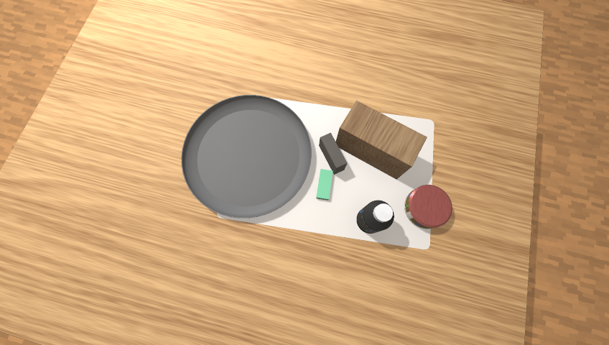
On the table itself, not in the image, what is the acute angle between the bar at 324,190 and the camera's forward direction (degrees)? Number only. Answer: 9
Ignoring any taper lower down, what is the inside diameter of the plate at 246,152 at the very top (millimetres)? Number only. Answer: 268
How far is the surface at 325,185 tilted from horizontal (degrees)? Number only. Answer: 0
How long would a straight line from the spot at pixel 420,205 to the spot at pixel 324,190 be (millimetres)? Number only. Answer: 188
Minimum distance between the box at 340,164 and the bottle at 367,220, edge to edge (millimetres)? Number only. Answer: 89
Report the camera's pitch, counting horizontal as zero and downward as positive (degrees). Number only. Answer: 74
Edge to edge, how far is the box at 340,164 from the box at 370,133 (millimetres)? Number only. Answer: 7
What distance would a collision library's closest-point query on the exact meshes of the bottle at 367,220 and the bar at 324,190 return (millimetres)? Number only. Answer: 65
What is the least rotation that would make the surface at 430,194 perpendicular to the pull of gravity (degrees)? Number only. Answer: 0
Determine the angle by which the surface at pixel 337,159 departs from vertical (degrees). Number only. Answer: 90
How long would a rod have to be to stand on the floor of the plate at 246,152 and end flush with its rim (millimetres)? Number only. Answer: 21
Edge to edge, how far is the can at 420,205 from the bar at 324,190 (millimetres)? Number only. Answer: 155
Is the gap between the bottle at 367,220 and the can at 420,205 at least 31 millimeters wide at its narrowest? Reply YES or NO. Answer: YES
